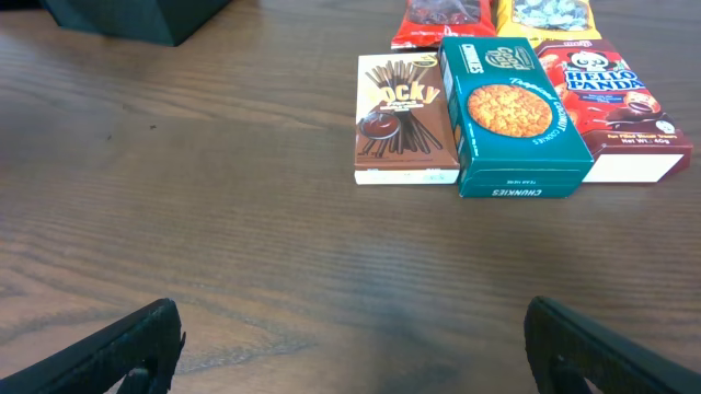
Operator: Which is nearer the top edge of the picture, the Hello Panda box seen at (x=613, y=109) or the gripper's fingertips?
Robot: the Hello Panda box seen at (x=613, y=109)
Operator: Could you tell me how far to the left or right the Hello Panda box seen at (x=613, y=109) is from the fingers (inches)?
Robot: right: 7.6
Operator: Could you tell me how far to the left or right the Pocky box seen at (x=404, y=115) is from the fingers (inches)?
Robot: right: 1.7
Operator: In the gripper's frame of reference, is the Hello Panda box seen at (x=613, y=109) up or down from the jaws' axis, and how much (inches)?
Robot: up: 0.8
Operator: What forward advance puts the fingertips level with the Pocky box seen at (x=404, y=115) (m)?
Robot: 0.210
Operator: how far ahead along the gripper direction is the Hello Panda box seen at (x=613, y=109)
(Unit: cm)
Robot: 19.1
